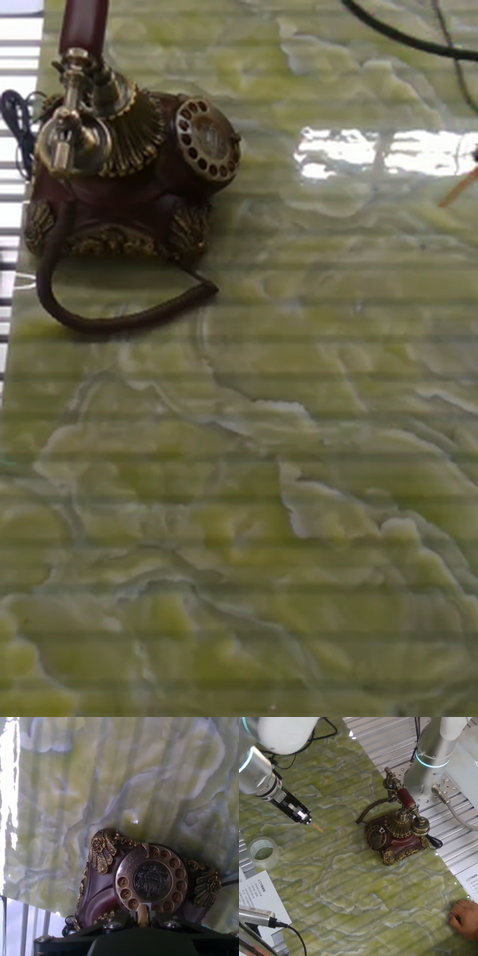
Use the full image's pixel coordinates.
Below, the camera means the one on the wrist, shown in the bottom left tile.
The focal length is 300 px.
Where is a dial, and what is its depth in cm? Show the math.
Location: (152, 880)
Edge pixels: (116, 876), (187, 879)
Span in pixels = √((187 - 116)² + (879 - 876)²) = 71 px
Physical span ≈ 8.1 cm
Depth = focal length × physical span / span in pixels = 300 × 8.1 / 71 = 34.2 cm
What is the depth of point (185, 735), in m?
0.341
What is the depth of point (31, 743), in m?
0.377
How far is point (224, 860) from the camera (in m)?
0.408
